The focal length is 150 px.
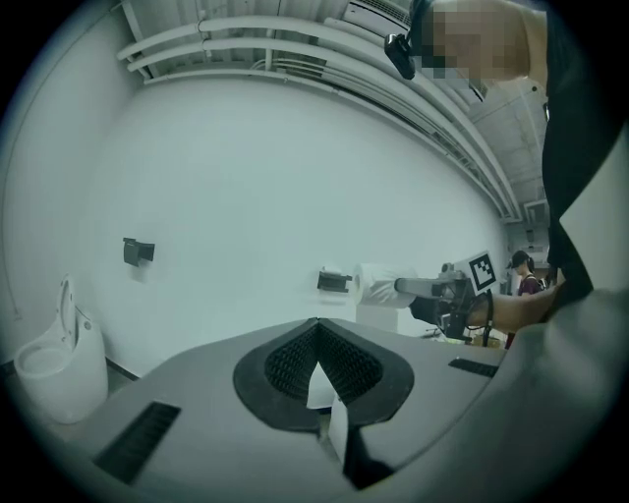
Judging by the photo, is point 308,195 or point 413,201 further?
point 413,201

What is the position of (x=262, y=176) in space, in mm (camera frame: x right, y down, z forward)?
(-317, -446, 807)

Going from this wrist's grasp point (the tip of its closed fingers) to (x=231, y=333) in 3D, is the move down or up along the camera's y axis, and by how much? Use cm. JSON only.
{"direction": "down", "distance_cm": 42.3}

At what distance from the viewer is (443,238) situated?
122.3 centimetres

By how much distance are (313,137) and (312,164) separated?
0.248 metres

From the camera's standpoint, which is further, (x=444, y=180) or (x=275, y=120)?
(x=444, y=180)

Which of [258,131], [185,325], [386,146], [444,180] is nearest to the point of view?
[185,325]

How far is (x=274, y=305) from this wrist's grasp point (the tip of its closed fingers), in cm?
76.3

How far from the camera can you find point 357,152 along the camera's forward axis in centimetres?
99.5

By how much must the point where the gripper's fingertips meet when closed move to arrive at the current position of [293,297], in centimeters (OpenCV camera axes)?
(-13.6, 21.2, 70.9)

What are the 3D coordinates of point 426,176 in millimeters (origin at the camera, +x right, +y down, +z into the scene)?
(1120, -758, 1212)

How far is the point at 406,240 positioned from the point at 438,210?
641mm

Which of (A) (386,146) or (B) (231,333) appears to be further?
(A) (386,146)

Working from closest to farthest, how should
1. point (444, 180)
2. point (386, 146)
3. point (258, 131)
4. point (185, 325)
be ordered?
1. point (185, 325)
2. point (258, 131)
3. point (386, 146)
4. point (444, 180)

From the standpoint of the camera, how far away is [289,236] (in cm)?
83.0

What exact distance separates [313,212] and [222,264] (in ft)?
1.951

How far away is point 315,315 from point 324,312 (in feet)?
0.186

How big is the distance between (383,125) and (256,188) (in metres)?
1.361

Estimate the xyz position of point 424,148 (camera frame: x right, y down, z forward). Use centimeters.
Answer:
(122.4, -115.5, 126.0)

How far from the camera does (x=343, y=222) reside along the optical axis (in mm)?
924

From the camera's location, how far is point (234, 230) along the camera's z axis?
752 mm

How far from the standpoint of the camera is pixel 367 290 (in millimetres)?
236

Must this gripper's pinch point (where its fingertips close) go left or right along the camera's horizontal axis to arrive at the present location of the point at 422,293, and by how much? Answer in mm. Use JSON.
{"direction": "right", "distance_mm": 170}

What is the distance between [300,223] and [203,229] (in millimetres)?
550

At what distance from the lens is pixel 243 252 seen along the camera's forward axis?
2.488 ft

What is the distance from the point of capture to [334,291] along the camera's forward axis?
2.834 ft

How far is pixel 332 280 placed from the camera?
33.34 inches
